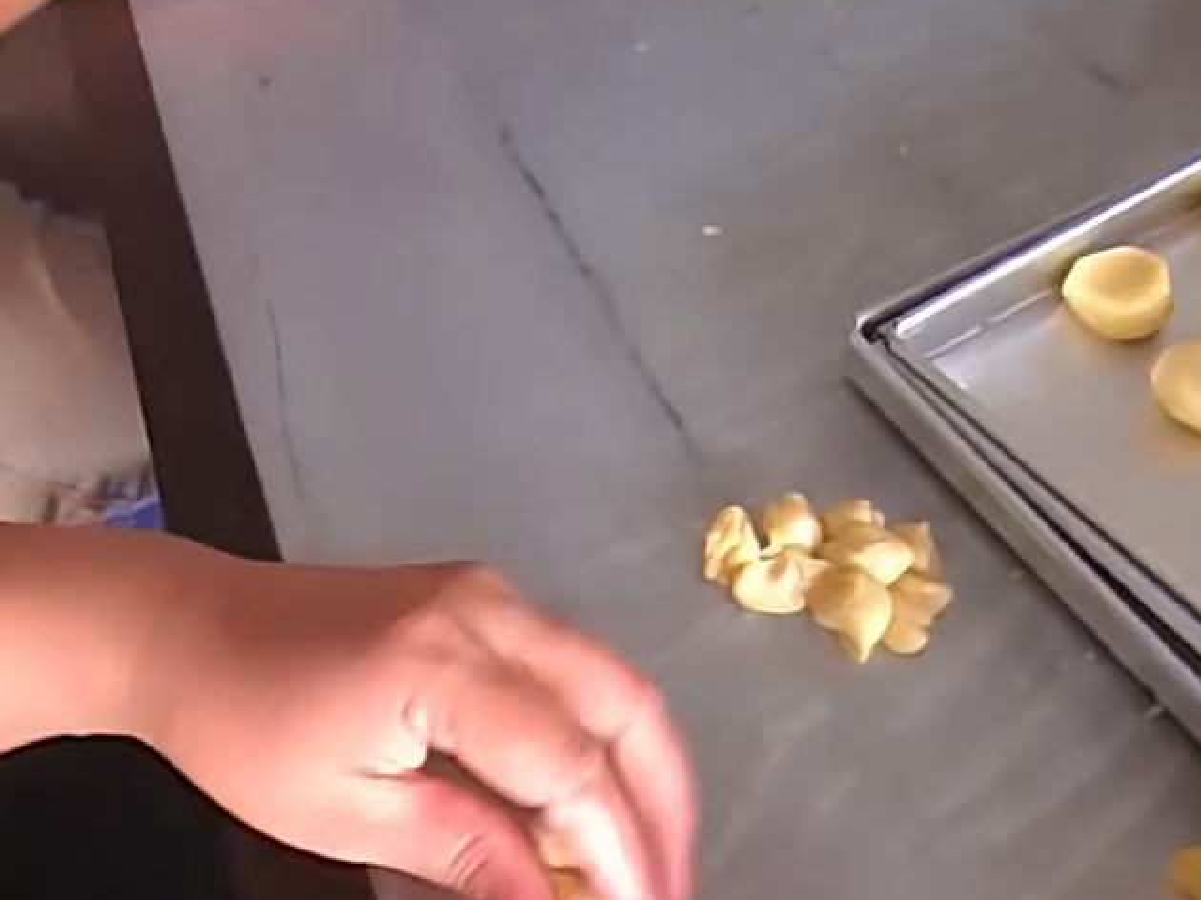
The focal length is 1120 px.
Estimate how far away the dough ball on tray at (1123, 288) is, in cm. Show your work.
Endpoints: (1061, 294), (1173, 294)
Actual span ~ 4.6 cm
Apparent span = 1173 - 1061 = 112 px
Depth = focal length * actual span / apparent span = 1120 * 4.6 / 112 = 46.0 cm
